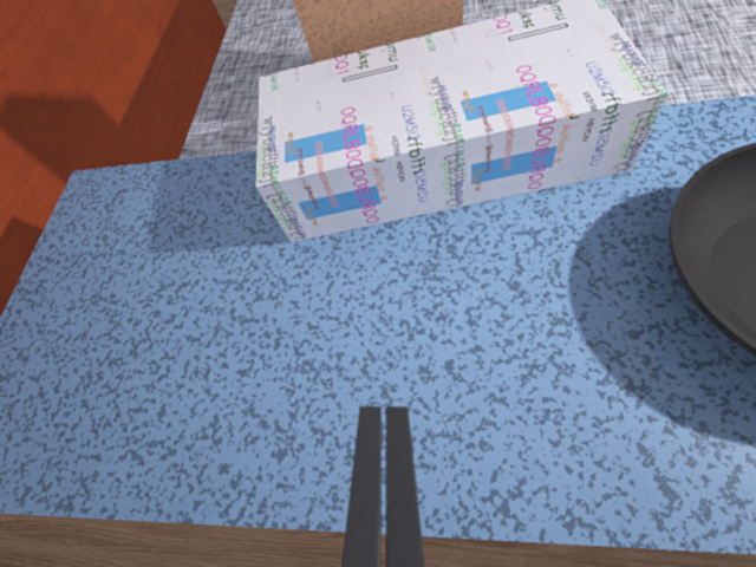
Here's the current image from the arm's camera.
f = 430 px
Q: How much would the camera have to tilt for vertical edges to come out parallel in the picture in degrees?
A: 60 deg
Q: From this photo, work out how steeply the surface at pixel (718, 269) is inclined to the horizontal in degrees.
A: 0 deg
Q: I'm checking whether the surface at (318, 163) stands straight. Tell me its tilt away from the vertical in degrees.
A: 90 deg
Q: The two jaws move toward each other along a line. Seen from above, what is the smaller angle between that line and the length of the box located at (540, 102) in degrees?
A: 7 deg
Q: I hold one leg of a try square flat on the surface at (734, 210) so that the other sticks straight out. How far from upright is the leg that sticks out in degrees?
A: 32 deg
